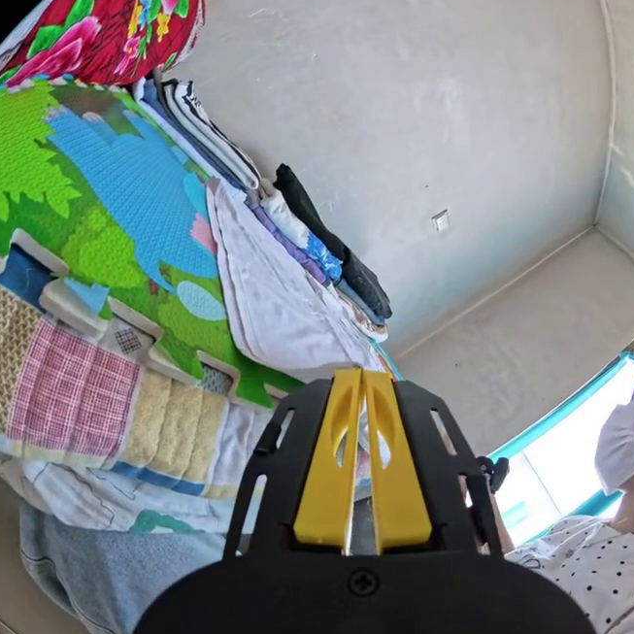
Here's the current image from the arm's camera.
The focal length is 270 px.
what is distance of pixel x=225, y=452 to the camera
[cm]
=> Estimated at 24.1 cm.
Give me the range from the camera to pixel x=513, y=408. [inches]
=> Roughly 59.9 in from the viewpoint.
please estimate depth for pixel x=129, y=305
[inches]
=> 7.5 in.
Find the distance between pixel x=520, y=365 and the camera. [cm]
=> About 161.8 cm from the camera.
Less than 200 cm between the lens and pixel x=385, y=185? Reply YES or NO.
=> YES.
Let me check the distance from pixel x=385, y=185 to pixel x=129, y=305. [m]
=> Best guess: 1.277 m.
